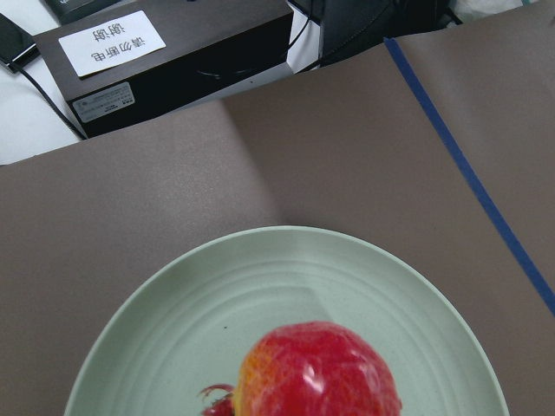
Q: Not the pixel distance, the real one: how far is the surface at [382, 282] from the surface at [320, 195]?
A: 0.075 m
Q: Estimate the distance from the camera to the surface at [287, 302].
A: 0.246 m
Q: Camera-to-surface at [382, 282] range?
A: 0.245 m
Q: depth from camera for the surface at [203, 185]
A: 0.278 m
